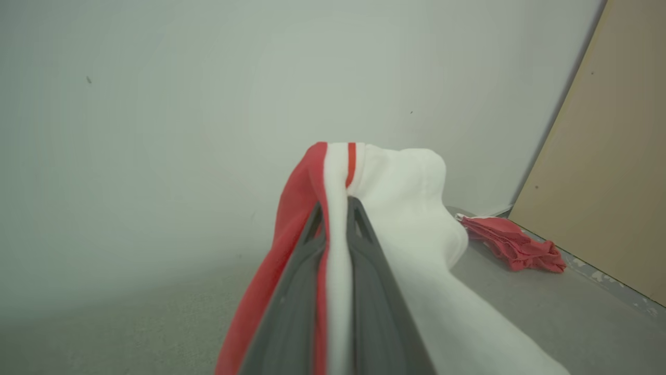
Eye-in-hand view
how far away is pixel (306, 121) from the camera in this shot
47.2 centimeters
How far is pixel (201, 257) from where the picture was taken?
46.9 centimeters
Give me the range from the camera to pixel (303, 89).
44.4 centimeters
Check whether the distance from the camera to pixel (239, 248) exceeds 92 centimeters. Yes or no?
no
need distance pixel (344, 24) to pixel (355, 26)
2.4 centimeters
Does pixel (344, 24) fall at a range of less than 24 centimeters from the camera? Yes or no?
no
